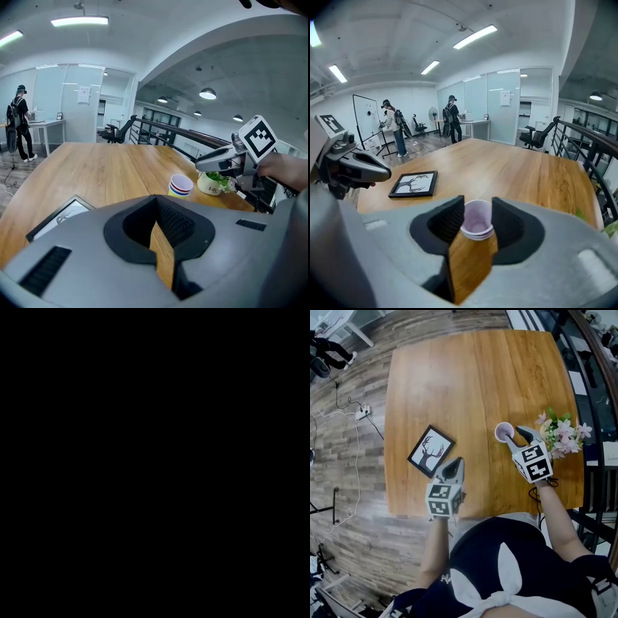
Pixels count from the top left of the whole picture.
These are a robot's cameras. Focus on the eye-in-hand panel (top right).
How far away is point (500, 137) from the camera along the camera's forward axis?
9.948 feet

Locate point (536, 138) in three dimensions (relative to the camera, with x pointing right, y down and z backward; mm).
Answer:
(1684, -376, -1726)

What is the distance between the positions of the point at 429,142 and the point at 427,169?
3.513 m

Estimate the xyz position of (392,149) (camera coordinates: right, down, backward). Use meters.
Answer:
(-2.831, -0.144, -3.203)

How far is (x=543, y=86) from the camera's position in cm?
256.5

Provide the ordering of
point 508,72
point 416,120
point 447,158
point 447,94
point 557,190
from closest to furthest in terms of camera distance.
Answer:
point 557,190, point 447,158, point 508,72, point 447,94, point 416,120

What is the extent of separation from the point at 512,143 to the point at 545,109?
281.3 centimetres

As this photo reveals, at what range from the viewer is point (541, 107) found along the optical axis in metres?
3.196

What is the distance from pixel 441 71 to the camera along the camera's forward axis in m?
3.816

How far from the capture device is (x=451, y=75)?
11.835 ft

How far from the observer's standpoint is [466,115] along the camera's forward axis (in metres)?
2.873

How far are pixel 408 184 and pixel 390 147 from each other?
4.326 m

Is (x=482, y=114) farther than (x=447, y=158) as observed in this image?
Yes

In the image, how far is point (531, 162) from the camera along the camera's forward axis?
1.451 ft

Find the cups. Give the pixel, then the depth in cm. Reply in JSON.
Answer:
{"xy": [478, 222], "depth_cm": 19.2}

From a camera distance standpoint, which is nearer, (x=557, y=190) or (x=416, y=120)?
(x=557, y=190)

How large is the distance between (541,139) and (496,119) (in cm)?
163.7

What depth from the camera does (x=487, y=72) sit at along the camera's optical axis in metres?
2.428
